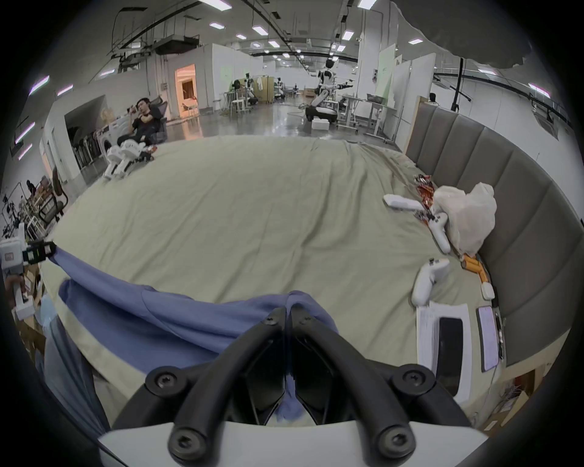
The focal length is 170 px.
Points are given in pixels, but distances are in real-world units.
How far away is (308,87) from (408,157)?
6.155 m

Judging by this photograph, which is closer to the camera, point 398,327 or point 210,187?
point 398,327

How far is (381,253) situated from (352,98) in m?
3.815

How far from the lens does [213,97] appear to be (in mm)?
4489

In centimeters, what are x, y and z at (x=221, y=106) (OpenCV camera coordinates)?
(-257.0, -464.7, 483.2)

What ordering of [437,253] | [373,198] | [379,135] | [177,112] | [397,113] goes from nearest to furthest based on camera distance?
[437,253], [373,198], [397,113], [379,135], [177,112]

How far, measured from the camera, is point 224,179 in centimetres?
50.5

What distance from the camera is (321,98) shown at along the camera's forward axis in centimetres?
299.8

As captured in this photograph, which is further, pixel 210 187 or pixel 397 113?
pixel 397 113

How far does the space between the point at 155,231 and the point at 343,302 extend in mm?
447

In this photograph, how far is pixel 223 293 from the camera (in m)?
0.260

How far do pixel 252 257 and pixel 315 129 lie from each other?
332.4 cm

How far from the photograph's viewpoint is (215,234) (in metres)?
0.348

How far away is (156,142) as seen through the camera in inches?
48.57

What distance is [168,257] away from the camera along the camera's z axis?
0.297 m

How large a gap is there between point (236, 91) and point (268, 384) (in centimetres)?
664.3

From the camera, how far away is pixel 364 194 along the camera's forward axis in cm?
47.5

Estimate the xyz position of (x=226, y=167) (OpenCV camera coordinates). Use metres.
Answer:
(-0.240, -0.242, 0.570)

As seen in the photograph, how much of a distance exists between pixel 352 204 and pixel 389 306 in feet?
0.903

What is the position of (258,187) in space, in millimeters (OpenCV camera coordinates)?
(-95, -133, 476)

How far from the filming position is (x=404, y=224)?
395mm

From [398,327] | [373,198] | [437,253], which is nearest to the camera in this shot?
[398,327]

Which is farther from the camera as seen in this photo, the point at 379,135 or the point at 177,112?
the point at 177,112
